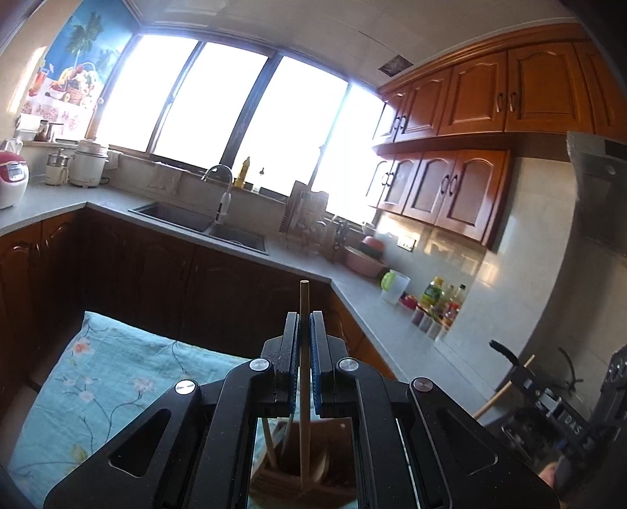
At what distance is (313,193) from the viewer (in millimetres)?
1588

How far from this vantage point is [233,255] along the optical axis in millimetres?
1134

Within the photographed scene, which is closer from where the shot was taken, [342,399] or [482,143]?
[342,399]

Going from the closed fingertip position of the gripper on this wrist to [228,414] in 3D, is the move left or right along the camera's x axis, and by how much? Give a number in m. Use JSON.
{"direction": "left", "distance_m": 0.018}

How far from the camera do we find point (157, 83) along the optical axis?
1.302 meters

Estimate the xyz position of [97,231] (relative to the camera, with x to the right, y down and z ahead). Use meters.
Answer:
(-1.071, -0.136, 0.927)

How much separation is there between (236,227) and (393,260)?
112.0cm

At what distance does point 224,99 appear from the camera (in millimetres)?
1505

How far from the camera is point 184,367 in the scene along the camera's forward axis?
16.45 inches

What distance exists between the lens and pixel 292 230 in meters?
1.532

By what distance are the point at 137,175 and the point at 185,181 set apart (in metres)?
0.391

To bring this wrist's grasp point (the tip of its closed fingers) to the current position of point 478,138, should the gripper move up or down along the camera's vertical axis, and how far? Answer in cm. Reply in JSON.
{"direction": "up", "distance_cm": 52.9}

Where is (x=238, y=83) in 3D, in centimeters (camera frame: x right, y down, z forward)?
(-49.2, -134.9, 148.1)

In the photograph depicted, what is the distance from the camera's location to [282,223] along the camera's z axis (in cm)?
150.8

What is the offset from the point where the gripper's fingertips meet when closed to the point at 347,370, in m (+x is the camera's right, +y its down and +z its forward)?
(0.015, 0.001, -0.060)

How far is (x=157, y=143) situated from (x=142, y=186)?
0.408m

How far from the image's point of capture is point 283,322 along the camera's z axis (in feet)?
4.244

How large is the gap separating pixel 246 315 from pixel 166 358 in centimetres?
83.2

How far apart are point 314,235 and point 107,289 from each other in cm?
133.0

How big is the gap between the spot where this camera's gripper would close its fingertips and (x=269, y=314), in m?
1.177

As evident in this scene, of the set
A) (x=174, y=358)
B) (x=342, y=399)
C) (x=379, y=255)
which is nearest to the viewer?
(x=342, y=399)

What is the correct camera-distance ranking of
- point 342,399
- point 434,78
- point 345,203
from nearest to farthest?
point 342,399, point 434,78, point 345,203

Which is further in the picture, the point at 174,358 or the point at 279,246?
the point at 279,246

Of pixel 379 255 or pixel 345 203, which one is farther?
pixel 345 203

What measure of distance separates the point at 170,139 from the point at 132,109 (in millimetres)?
498

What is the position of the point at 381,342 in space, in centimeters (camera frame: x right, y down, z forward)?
(26.8, 28.7, 75.4)

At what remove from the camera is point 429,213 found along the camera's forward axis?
1060 millimetres
